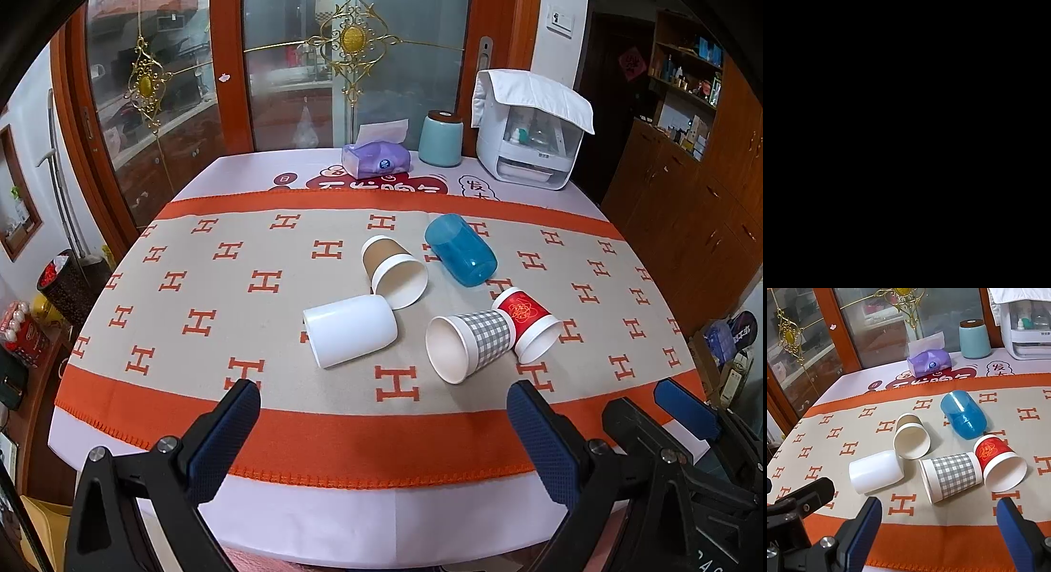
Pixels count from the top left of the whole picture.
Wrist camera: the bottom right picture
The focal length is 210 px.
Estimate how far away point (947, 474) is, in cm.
29.8
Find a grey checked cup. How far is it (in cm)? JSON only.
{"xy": [951, 477], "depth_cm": 29.8}
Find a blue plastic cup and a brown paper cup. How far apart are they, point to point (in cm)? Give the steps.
Blue plastic cup: pixel (963, 414), depth ≈ 40.7 cm
Brown paper cup: pixel (912, 436), depth ≈ 40.1 cm
Gap in the image plane ≈ 10.9 cm
Depth gap = 40.7 - 40.1 = 0.6 cm
Distance = sqrt(gap in the image plane^2 + depth gap^2) = sqrt(10.9^2 + 0.6^2) = 10.9 cm
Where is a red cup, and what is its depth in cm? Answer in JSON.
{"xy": [1000, 460], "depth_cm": 28.3}
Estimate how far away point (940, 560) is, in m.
0.26
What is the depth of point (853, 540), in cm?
8.1
